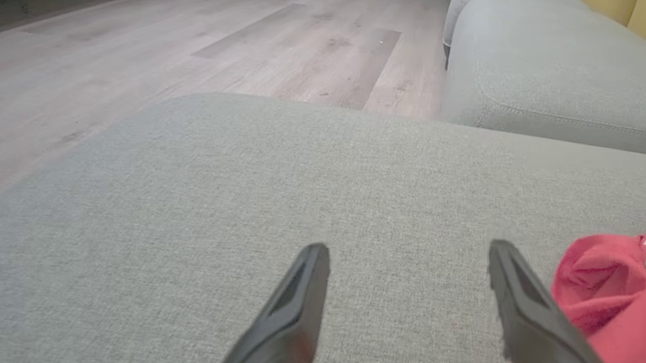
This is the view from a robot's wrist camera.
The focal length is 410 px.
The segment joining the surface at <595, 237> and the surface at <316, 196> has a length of 0.6 ft.
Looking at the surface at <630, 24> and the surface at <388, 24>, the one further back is the surface at <388, 24>.
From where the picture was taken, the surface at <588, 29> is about 3.3 ft away.
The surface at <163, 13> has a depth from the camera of 7.7 ft.
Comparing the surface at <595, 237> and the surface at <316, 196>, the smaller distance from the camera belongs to the surface at <595, 237>.
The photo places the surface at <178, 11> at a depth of 7.8 ft.
